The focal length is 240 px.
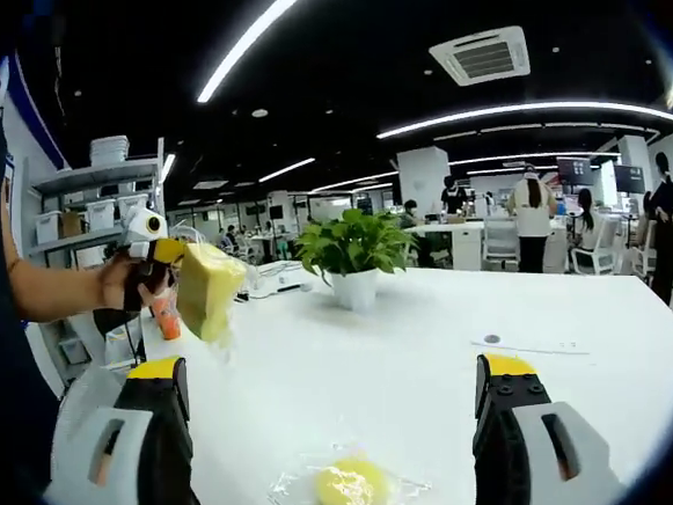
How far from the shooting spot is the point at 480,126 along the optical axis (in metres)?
3.892

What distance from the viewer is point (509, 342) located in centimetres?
41.8

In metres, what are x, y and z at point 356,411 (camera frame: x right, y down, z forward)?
(0.033, 0.258, 0.334)

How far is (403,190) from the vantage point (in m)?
5.704

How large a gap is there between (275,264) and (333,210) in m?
4.391

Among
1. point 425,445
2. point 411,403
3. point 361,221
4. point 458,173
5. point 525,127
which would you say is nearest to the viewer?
point 425,445

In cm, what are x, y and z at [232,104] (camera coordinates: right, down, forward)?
(-137.8, -197.2, 260.4)

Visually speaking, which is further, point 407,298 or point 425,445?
point 407,298

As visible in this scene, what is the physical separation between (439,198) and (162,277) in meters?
5.762

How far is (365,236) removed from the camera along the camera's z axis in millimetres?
711

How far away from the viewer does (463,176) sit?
18.671 ft

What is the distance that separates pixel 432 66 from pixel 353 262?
281.7cm

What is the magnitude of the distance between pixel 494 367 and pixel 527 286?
86.0 cm

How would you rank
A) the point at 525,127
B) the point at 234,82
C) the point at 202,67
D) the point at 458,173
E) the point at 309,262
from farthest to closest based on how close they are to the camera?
the point at 458,173
the point at 525,127
the point at 234,82
the point at 202,67
the point at 309,262

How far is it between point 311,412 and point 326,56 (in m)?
2.826

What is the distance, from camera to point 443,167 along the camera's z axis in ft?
17.305

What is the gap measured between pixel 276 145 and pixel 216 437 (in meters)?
4.857

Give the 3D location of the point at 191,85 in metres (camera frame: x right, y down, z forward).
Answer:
(-1.605, -1.875, 1.884)

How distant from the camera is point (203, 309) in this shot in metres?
0.198

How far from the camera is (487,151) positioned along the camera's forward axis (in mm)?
4973

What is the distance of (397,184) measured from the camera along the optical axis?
5878mm

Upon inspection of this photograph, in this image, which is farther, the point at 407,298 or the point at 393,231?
the point at 407,298

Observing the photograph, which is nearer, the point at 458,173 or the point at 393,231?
the point at 393,231
